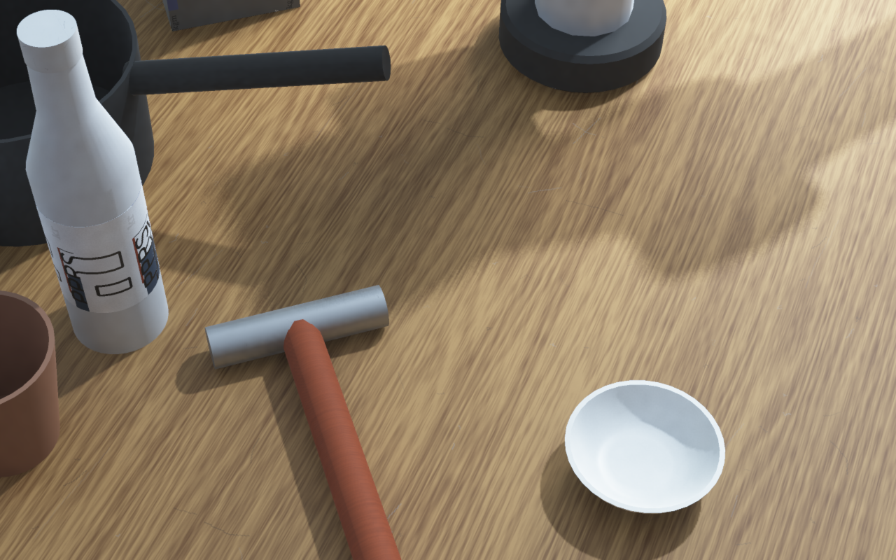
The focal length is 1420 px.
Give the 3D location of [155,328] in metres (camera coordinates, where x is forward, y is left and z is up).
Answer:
(0.882, 0.181, -0.030)

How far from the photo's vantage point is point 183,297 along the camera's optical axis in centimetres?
90.9

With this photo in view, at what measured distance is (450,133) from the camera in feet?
3.319

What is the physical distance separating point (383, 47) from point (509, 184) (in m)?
0.150

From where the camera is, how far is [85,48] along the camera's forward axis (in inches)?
39.78

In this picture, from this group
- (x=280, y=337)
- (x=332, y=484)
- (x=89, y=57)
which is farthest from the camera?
(x=89, y=57)

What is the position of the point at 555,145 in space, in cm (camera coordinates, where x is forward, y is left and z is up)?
(100.5, -7.6, 9.5)

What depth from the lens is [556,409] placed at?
85.4cm

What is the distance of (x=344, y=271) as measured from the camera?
3.034ft

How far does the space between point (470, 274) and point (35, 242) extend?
28.7cm

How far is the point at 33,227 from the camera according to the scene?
0.924 metres

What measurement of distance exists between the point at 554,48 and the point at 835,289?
265 mm

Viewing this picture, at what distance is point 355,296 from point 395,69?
24.6 cm

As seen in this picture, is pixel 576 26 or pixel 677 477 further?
pixel 576 26

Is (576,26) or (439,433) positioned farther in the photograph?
(576,26)

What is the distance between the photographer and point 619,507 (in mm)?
783

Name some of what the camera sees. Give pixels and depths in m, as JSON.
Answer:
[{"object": "bowl", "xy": [645, 446], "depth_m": 0.832}, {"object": "hammer", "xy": [322, 398], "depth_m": 0.826}]

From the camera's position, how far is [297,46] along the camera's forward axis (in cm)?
107.2
